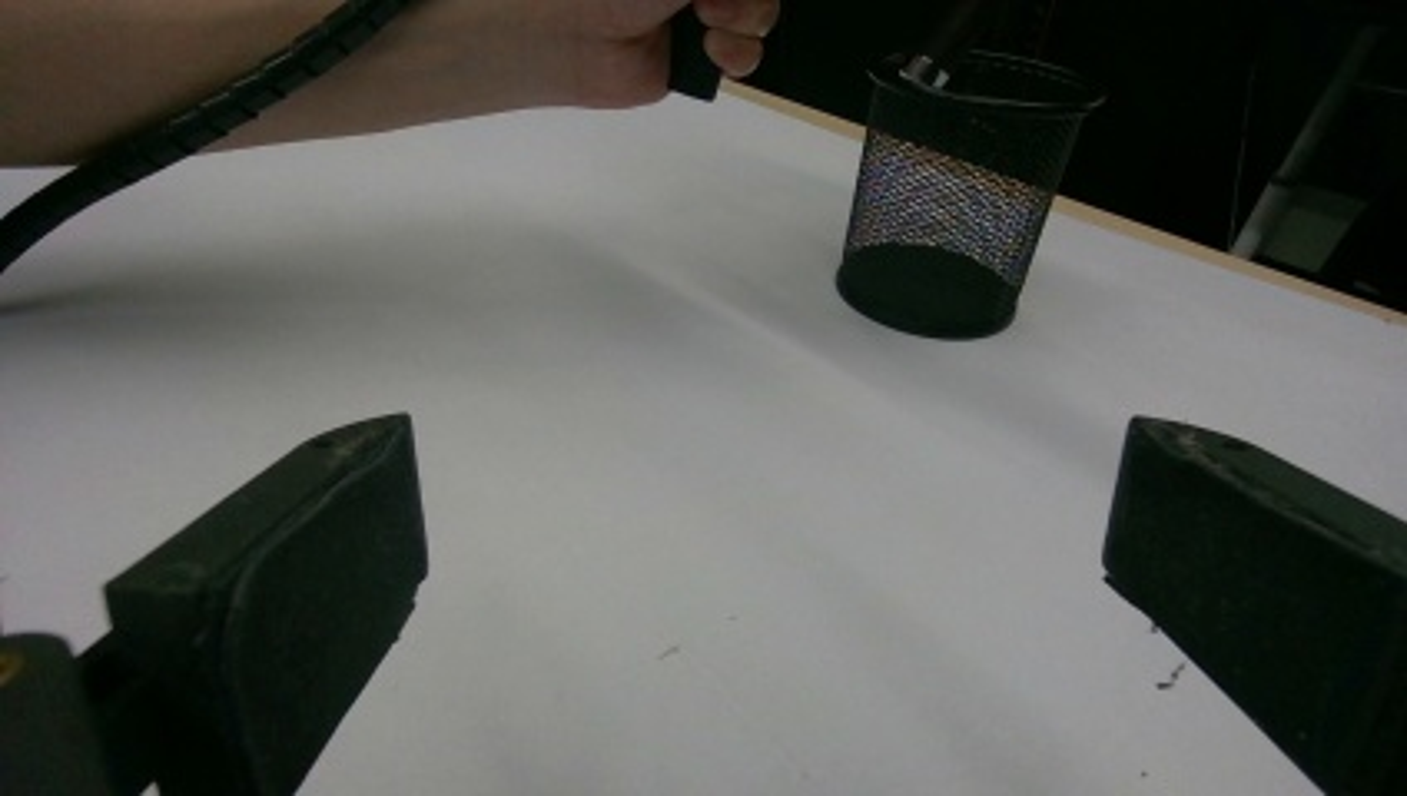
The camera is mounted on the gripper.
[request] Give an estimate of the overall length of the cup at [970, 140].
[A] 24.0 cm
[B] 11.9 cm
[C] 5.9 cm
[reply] B
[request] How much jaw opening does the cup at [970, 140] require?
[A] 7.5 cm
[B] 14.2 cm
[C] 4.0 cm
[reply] A
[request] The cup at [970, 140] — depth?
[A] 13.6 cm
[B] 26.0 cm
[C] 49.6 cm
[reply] B
